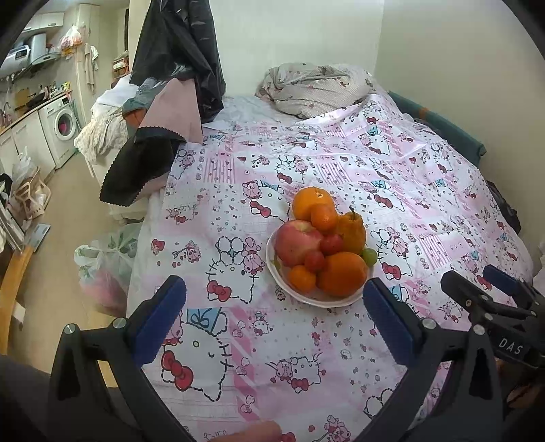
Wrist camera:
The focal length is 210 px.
greater camera distance (the red apple at (296, 241), the crumpled blanket at (313, 85)):
crumpled blanket
greater camera distance (the pink cloth at (170, 112), the orange pear-shaped fruit at (353, 231)):
pink cloth
greater camera distance (the spot at (396, 239), the white plate at (354, 296)):
spot at (396, 239)
